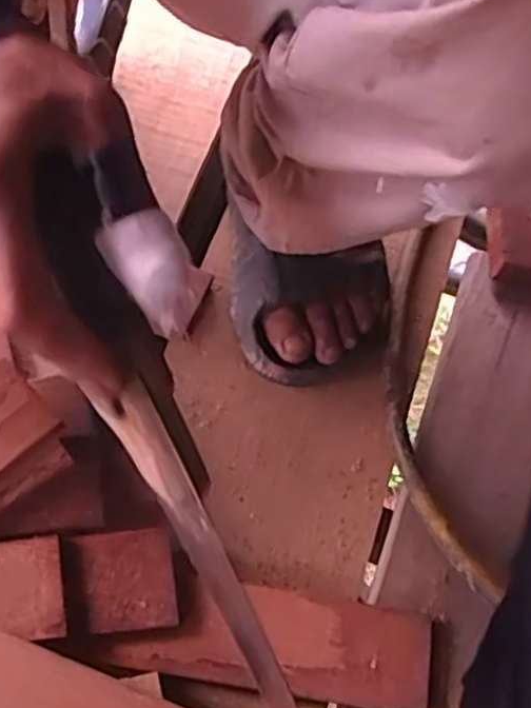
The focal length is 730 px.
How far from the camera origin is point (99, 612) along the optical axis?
17.14 inches

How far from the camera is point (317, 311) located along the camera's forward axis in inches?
22.05

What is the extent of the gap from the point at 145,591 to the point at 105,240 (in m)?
0.271

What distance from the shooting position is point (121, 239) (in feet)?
0.829

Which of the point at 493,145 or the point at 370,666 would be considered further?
the point at 370,666

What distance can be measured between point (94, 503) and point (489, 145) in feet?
1.090

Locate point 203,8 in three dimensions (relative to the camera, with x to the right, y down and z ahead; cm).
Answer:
(-3.2, -16.9, 38.2)

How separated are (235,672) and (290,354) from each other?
0.231 metres

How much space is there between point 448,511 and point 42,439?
0.281 meters

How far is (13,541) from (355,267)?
325 mm

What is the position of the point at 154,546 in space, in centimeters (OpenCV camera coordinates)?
(-7.3, 12.7, 46.3)

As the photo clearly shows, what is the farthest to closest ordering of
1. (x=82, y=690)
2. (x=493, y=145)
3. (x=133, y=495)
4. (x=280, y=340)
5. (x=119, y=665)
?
(x=280, y=340)
(x=133, y=495)
(x=119, y=665)
(x=82, y=690)
(x=493, y=145)

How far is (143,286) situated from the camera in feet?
0.823

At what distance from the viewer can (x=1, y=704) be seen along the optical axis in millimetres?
381

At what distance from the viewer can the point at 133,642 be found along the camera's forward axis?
446mm

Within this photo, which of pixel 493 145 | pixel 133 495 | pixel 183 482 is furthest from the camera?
pixel 133 495

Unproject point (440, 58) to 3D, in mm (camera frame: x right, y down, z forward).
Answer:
(48, -83, 226)

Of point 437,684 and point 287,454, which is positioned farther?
point 287,454

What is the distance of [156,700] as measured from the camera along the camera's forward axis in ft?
1.294

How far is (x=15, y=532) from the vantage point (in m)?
0.447

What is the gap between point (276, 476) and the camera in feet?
1.767

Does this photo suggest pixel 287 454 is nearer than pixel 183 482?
No

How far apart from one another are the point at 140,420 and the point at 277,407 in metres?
0.306
